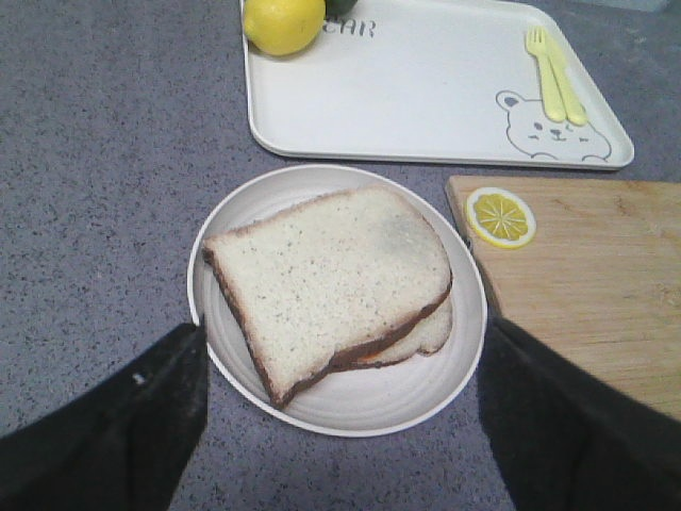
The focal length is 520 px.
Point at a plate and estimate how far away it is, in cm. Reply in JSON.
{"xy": [386, 399], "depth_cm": 32.3}
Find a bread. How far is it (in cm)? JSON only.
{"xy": [330, 279], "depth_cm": 31.4}
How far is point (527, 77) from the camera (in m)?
0.573
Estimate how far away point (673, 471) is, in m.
0.062
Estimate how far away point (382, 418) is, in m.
0.308
